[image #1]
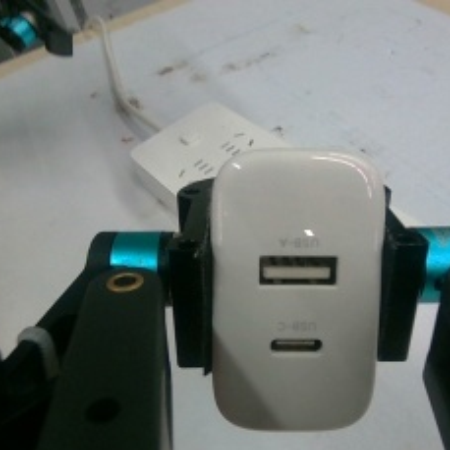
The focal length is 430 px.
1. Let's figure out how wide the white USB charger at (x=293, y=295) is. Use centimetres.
3.5
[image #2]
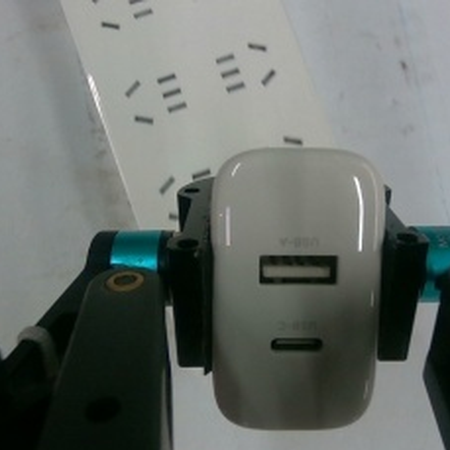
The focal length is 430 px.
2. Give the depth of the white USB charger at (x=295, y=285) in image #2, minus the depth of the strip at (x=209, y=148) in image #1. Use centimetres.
-22.7
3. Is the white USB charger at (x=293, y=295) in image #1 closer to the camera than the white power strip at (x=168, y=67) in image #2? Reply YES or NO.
YES
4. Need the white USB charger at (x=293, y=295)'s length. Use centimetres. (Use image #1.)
6.1
